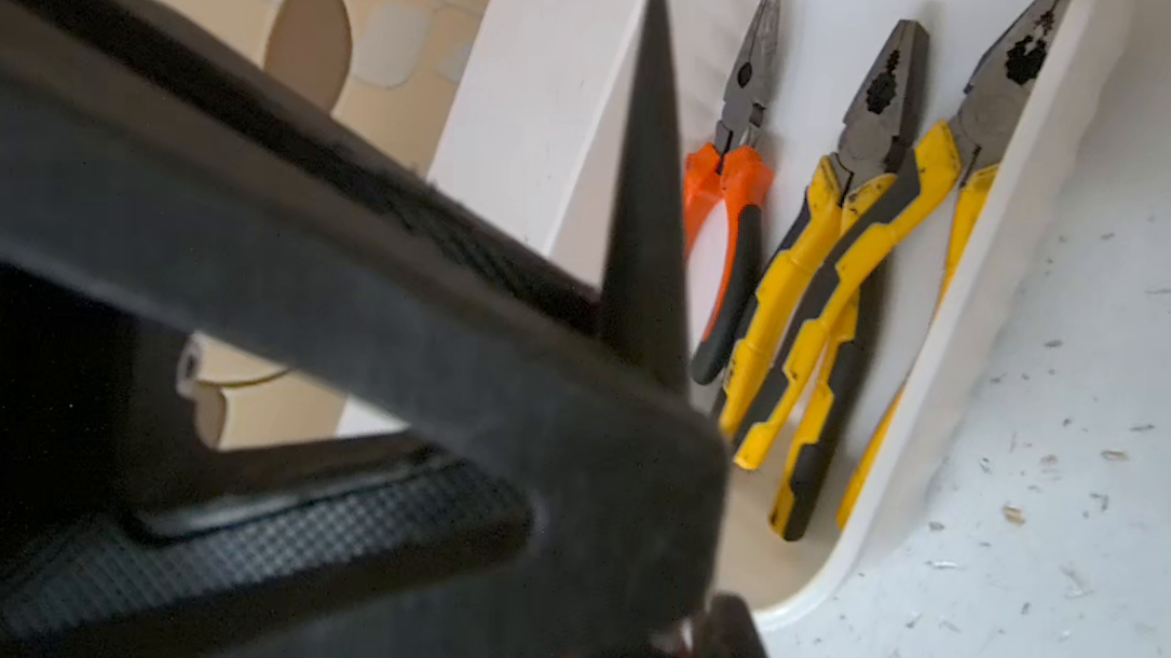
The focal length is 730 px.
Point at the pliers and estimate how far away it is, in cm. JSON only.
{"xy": [825, 258], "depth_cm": 25.8}
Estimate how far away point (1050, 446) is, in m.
0.212
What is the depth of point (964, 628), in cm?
21.8
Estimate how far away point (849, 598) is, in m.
0.244
